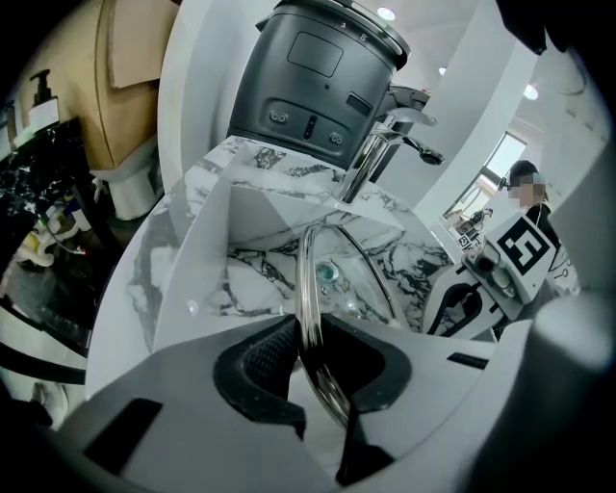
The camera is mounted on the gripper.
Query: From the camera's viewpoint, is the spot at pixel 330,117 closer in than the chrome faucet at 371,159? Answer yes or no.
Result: No.
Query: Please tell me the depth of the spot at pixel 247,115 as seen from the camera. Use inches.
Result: It's roughly 15 inches from the lens.
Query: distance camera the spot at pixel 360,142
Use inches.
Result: 21 inches, roughly.
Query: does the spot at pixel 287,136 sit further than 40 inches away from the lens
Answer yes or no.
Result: No.
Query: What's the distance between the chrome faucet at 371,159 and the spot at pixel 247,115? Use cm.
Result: 48 centimeters or so.
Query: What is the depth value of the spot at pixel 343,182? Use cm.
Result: 25 centimeters from the camera.
